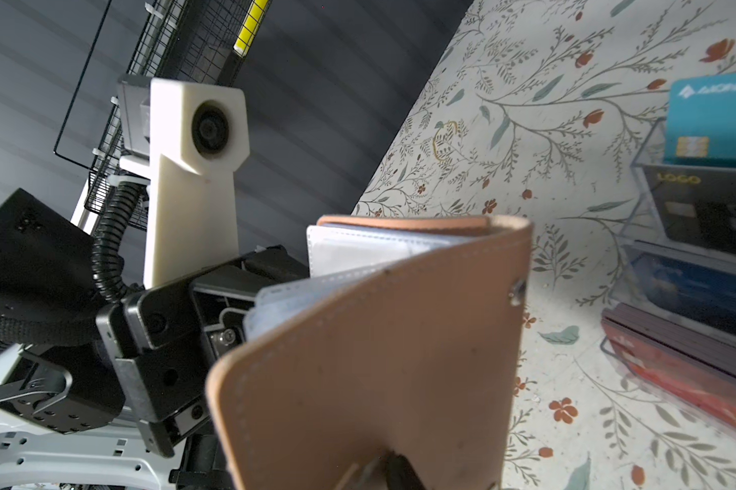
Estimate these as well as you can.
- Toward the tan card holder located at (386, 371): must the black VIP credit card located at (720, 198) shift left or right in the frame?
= left
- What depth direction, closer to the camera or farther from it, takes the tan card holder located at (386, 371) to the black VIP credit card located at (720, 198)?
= farther
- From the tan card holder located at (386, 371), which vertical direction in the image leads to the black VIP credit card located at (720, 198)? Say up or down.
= up
